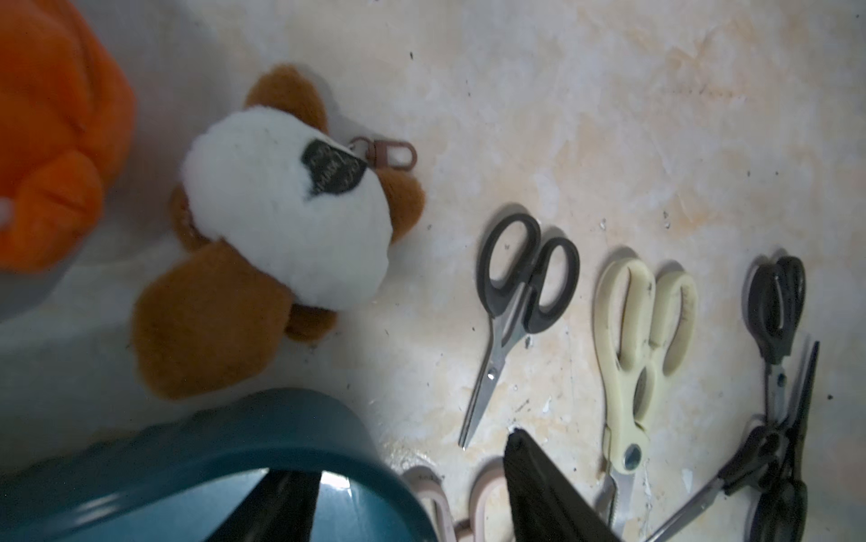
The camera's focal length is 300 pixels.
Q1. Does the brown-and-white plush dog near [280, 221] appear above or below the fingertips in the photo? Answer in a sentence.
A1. The brown-and-white plush dog near [280, 221] appears above the fingertips in the photo.

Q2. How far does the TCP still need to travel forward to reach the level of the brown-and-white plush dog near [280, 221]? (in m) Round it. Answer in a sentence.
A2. The brown-and-white plush dog near [280, 221] lies ahead of the gripper tips, along the gripper axis, by 0.03 m.

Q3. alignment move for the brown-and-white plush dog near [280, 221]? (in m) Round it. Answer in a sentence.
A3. The end effector points straight at the brown-and-white plush dog near [280, 221] after shifting 0.04 m left and 0.06 m up.

